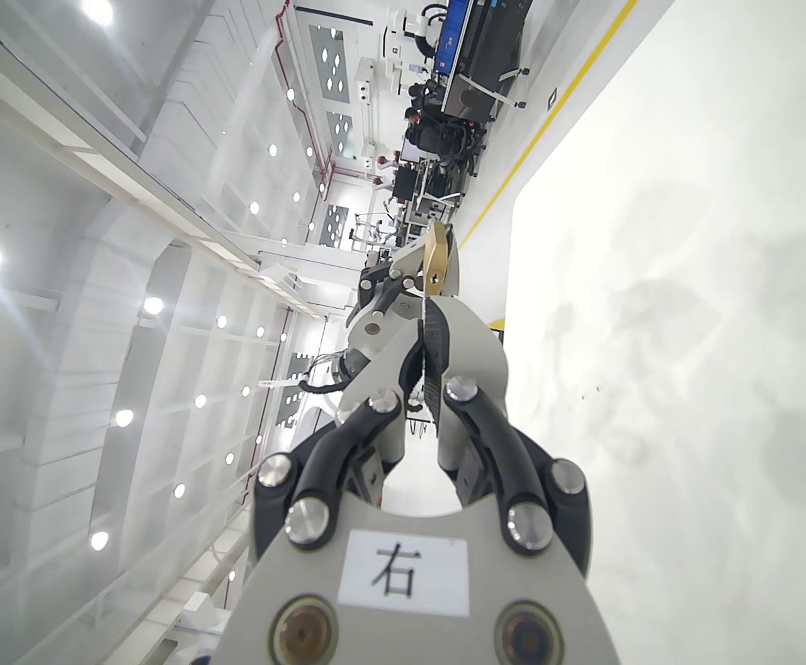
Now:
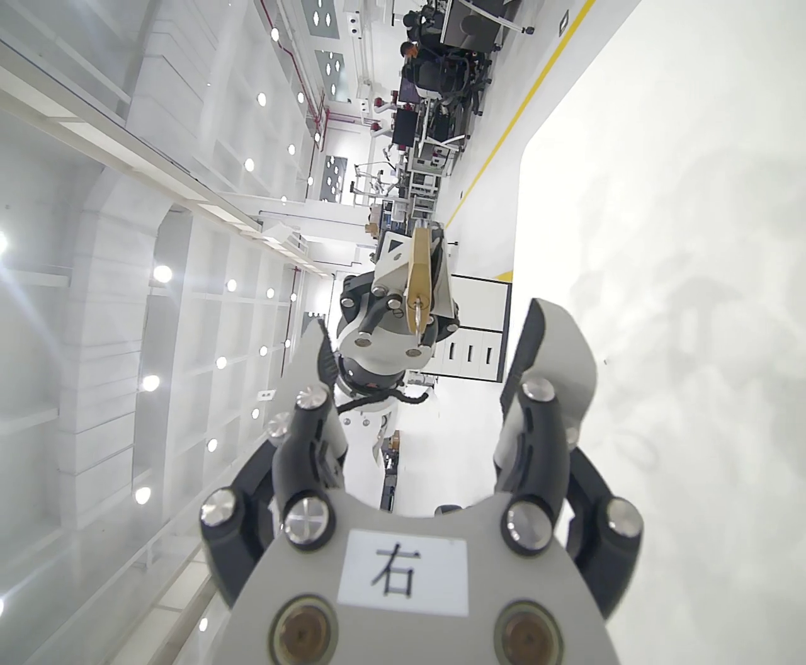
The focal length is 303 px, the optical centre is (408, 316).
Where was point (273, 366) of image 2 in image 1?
[254, 408]
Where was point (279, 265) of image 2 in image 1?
[272, 304]
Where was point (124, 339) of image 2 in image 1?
[103, 368]
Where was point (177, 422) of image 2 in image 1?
[146, 462]
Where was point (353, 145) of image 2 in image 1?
[355, 197]
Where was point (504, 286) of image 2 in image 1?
[495, 333]
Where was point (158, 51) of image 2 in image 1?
[179, 97]
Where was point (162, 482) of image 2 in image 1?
[121, 527]
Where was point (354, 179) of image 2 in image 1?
[353, 227]
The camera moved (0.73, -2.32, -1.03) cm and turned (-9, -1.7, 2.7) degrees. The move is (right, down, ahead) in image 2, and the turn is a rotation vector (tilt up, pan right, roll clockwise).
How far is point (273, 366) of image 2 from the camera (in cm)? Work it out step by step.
Match in image 1: (254, 408)
Lens distortion: small
Corrected for the turn = (254, 408) rotated by (9, 1.7, -2.7) degrees = (274, 364)
Parallax in y = 364 - 366 = -2 px, too small to triangulate
Depth by eye ≈ 672.5 cm
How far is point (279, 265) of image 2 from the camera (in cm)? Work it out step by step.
Match in image 1: (272, 304)
Lens distortion: small
Corrected for the turn = (272, 304) rotated by (9, 1.7, -2.7) degrees = (279, 262)
Parallax in y = 262 - 265 = -3 px, too small to triangulate
Depth by eye ≈ 673.7 cm
